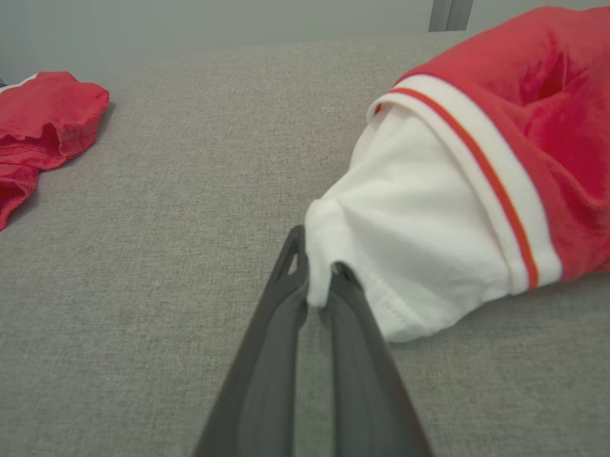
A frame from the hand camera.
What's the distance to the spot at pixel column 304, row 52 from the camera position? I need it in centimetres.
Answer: 30.4 cm
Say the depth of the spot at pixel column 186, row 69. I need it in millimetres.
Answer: 307 mm
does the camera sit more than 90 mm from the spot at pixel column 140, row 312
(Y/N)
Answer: Y
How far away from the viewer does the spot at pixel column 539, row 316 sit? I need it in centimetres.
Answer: 12.6 cm
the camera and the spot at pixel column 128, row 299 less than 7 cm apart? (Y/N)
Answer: N
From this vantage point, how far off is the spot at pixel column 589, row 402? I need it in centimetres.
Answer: 11.0 cm
